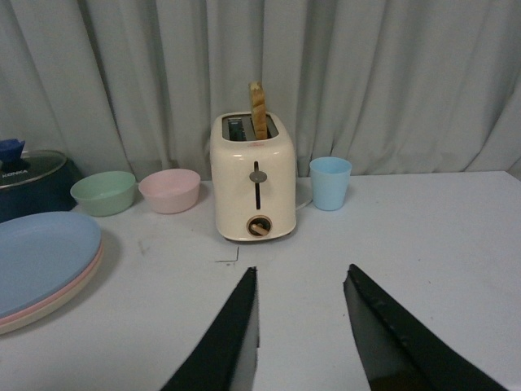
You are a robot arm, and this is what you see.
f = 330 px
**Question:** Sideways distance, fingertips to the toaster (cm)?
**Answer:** Maybe 1.9 cm to the left.

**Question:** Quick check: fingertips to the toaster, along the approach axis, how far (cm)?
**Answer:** Something like 34.4 cm.

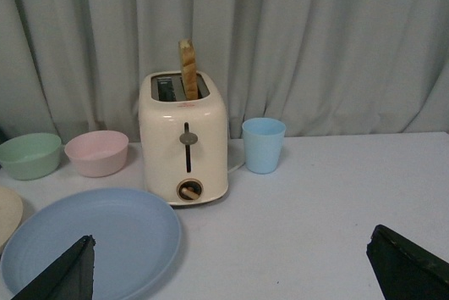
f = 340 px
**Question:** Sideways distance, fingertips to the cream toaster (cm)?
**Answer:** Maybe 1.9 cm to the left.

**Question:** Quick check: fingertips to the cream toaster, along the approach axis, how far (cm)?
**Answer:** Something like 34.8 cm.

